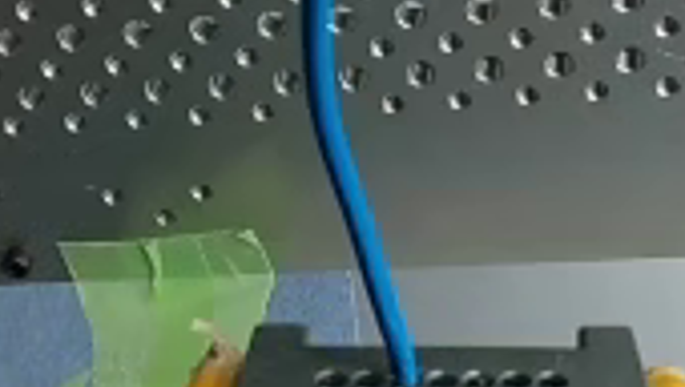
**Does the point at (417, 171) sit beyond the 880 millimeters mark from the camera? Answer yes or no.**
No.

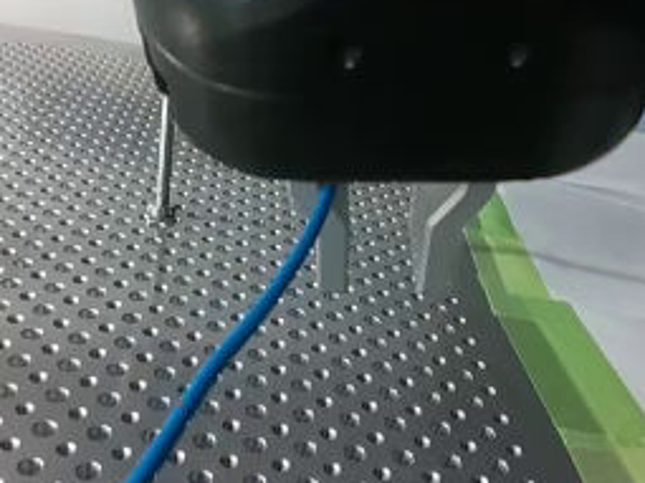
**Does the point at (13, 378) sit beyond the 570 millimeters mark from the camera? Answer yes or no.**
No.

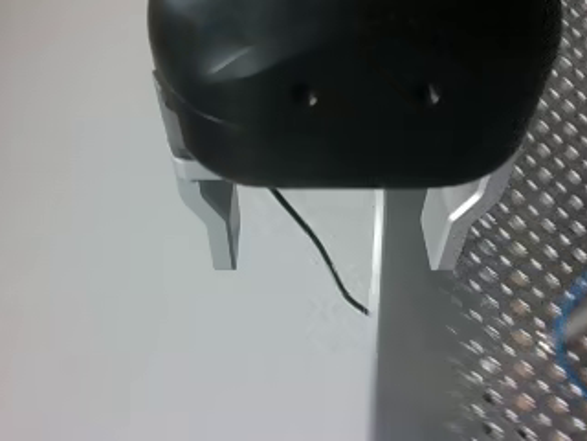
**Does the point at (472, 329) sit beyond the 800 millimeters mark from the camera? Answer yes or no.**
No.

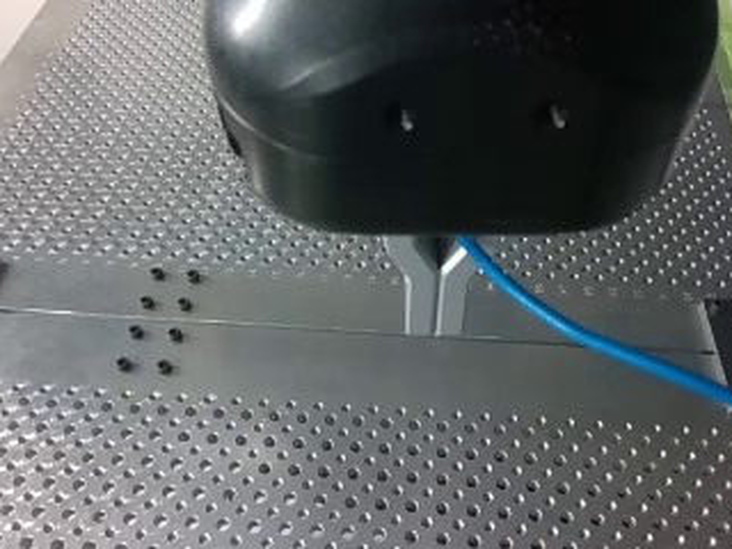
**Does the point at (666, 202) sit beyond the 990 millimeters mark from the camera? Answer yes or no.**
No.

